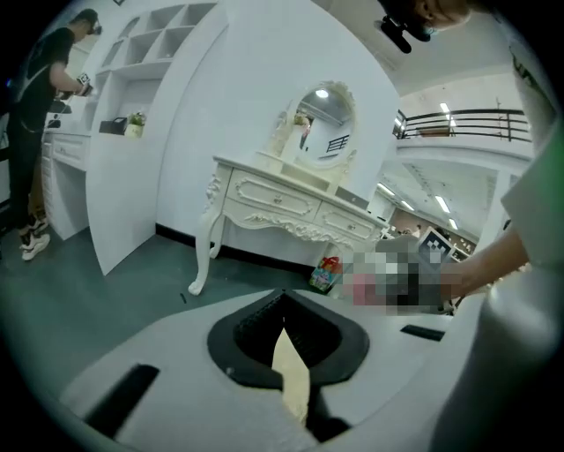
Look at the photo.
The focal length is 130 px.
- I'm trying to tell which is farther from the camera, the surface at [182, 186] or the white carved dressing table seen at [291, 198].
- The surface at [182, 186]
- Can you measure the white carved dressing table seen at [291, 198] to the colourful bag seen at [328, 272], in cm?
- 79.5cm
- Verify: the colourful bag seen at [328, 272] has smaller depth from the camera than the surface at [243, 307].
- No
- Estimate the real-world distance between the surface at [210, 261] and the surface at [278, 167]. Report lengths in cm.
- 86.1cm
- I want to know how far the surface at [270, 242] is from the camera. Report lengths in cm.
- 112.2cm
